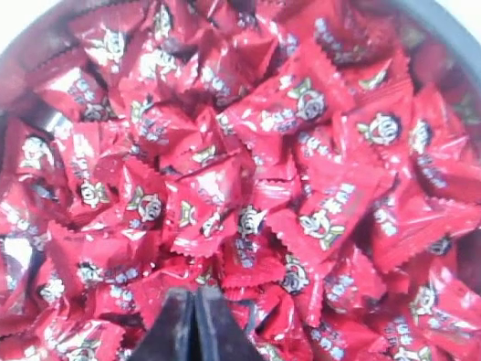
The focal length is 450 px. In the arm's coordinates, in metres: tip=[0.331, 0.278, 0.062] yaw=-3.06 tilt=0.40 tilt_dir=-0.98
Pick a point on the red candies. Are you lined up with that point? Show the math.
Red candies: at (289, 174)
Going straight down, the gripper lands at: (220, 281)
Error right in the picture ≈ 0.026 m
Error up in the picture ≈ 0.042 m
Picture right, in the arm's axes = (cos(yaw), sin(yaw)) = (cos(-3.06), sin(-3.06)) = (-0.997, -0.082)
Picture up, in the arm's axes = (-sin(yaw), cos(yaw)) = (0.082, -0.997)
Move = error right · picture right + error up · picture up = 0.026 · (-0.997, -0.082) + 0.042 · (0.082, -0.997) = (-0.022, -0.044) m
Goal = tip + move = (0.331, 0.278) + (-0.022, -0.044) = (0.309, 0.234) m
Distance to move = √((-0.022)² + (-0.044)²) = 0.049 m
Lined up (within 0.02 m)? 0.049 ≥ 0.02, so no
